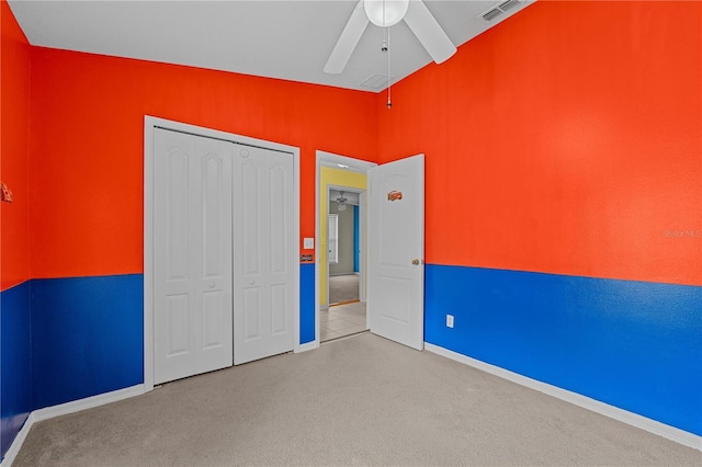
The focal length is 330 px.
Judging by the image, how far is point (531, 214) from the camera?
271cm

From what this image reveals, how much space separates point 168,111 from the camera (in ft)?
8.97

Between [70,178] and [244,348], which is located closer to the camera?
[70,178]

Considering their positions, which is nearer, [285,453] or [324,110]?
[285,453]

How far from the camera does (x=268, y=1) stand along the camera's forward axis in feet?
7.34

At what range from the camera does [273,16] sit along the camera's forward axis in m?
2.40

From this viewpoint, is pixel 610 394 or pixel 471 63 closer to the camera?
pixel 610 394

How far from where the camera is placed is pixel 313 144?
362 cm

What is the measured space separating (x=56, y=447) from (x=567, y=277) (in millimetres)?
3534

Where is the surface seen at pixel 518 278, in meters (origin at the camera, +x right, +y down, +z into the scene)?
(1.42, 0.39, 2.79)

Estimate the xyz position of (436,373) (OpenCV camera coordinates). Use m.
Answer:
(0.76, 1.26, 2.96)

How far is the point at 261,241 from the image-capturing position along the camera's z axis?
10.7 feet

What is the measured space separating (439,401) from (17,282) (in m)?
2.88

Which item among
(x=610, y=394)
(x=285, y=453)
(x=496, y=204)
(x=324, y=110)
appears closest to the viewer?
(x=285, y=453)

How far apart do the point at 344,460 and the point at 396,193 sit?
2.70 meters

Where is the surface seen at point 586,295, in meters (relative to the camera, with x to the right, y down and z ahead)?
(1.72, 0.45, 2.40)

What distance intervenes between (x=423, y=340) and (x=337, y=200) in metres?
5.91

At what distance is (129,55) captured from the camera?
2.53m

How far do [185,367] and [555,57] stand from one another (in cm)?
395

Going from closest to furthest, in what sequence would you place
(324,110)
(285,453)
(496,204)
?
1. (285,453)
2. (496,204)
3. (324,110)

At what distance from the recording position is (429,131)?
3562mm

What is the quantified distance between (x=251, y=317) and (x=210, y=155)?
157cm

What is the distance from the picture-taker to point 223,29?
96.6 inches
